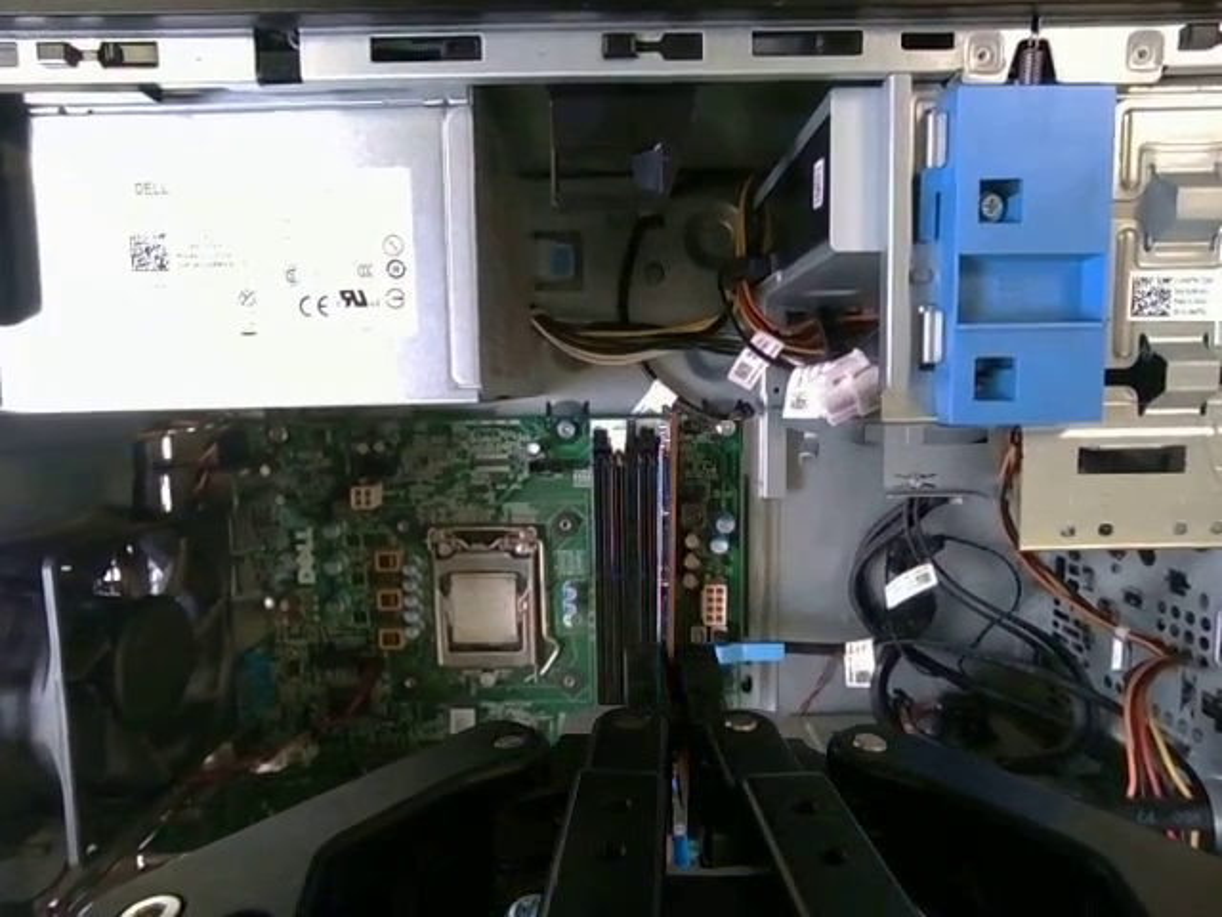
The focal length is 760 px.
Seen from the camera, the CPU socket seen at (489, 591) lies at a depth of 0.35 m.
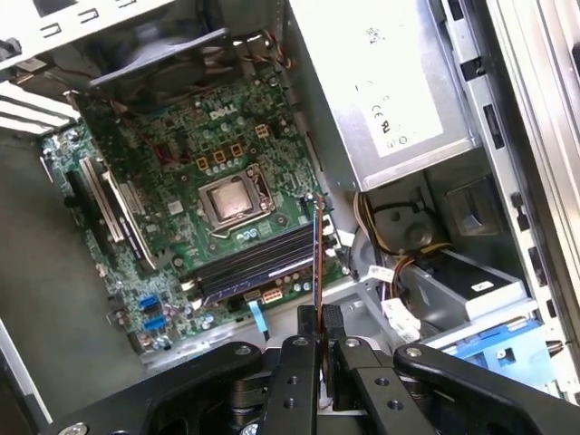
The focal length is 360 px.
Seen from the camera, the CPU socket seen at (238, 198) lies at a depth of 0.36 m.
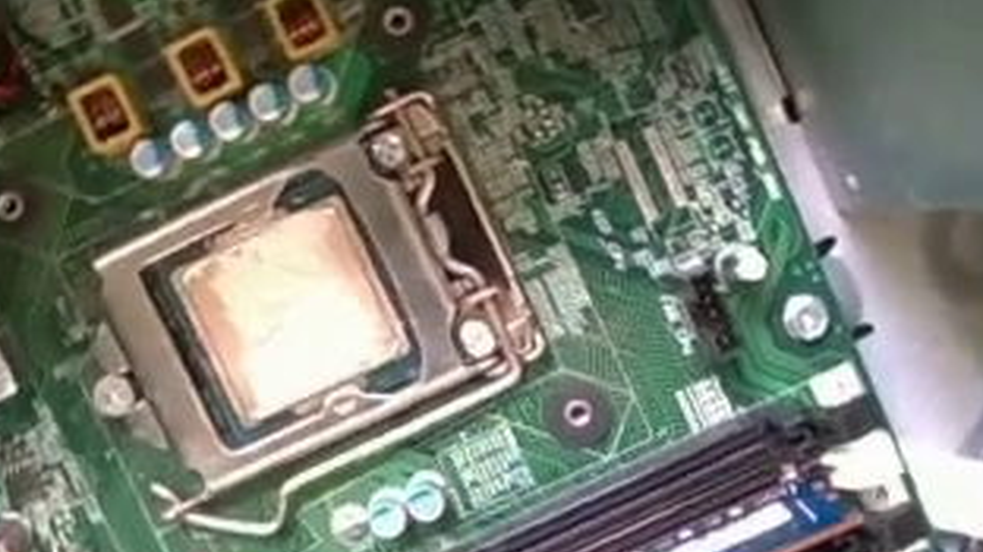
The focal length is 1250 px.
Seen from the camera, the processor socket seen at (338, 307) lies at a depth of 0.21 m.
